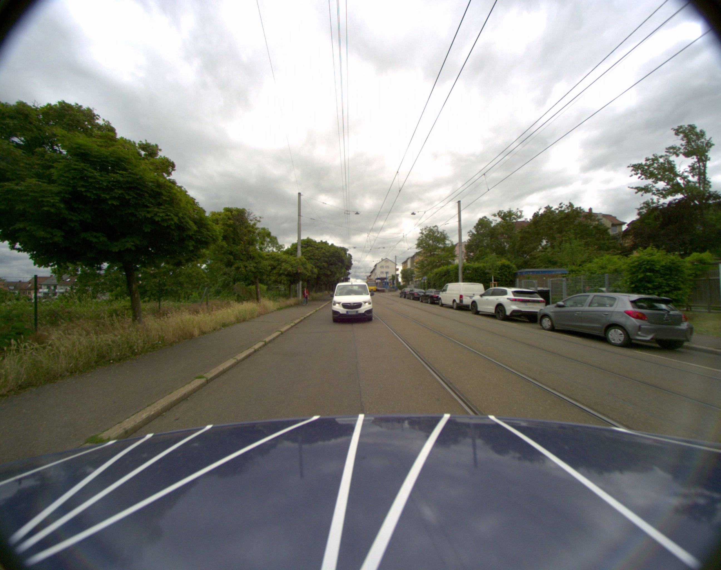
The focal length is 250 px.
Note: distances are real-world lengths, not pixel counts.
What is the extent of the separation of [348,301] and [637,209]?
7361 centimetres

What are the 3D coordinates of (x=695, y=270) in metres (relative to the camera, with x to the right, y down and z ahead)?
(16.07, -0.81, 12.20)

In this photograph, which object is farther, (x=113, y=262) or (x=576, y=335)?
(x=576, y=335)

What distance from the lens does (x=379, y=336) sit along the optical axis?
8755 millimetres

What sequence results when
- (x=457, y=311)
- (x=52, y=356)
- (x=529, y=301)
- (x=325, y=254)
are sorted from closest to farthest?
1. (x=52, y=356)
2. (x=529, y=301)
3. (x=457, y=311)
4. (x=325, y=254)

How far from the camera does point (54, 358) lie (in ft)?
14.6

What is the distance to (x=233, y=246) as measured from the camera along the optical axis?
13.7 metres

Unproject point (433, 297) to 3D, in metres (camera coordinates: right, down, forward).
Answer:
(6.54, 0.85, 23.19)

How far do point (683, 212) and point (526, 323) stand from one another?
4740cm

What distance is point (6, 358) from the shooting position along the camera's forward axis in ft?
13.8

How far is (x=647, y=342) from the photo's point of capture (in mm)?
6341

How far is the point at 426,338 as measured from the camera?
8307 millimetres

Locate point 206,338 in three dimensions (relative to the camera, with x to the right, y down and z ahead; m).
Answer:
(-4.92, 1.61, 8.01)

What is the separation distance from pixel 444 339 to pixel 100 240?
29.9ft

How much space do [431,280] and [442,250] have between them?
28.7 feet

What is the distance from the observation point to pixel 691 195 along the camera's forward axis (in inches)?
1549

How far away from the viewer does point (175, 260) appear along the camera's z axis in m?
6.67

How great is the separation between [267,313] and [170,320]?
6.57 metres

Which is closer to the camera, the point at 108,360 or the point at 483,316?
the point at 108,360

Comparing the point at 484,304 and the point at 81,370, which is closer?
the point at 81,370

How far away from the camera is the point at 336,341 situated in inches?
309

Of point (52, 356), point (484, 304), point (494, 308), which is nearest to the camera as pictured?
point (52, 356)

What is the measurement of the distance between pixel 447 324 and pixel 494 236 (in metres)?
47.4
